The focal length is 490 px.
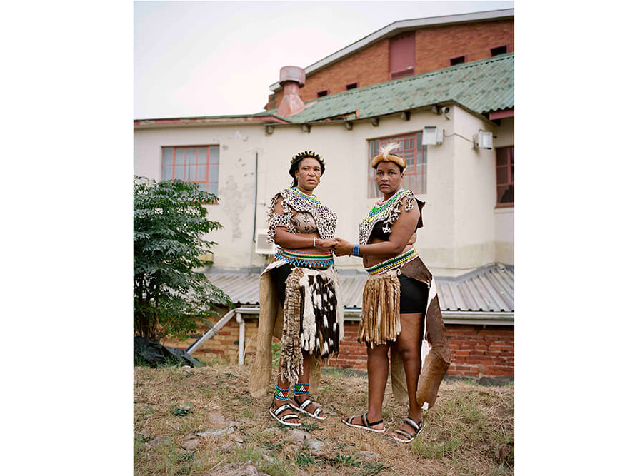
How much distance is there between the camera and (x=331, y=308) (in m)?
3.20

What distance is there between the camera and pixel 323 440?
2.90m

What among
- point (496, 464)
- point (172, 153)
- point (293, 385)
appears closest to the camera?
point (496, 464)

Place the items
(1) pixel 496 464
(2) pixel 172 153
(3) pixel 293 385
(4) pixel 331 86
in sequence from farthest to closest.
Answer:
1. (4) pixel 331 86
2. (2) pixel 172 153
3. (3) pixel 293 385
4. (1) pixel 496 464

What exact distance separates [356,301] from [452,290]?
1.13 metres

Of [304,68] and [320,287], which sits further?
[304,68]

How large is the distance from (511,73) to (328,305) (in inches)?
211

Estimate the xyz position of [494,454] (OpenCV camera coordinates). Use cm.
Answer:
(107, 130, 296)

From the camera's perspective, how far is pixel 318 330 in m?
3.15

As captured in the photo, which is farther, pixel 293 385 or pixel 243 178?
pixel 243 178

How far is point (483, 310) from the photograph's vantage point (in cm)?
510

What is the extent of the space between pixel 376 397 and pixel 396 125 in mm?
3937

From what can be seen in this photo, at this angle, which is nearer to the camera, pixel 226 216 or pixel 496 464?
pixel 496 464

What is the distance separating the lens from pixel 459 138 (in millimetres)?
5991

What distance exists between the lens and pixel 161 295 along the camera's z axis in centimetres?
477

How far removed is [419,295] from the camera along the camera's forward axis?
3.04 meters

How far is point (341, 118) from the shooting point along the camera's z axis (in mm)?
6887

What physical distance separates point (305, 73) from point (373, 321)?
3.72m

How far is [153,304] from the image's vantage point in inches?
190

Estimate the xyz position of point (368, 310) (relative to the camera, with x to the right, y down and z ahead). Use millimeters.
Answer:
(318, 445, 3043)

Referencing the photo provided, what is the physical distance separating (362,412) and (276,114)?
13.4ft

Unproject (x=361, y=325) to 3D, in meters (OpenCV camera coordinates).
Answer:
(0.28, 0.55, 3.09)

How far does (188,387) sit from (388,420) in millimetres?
1533
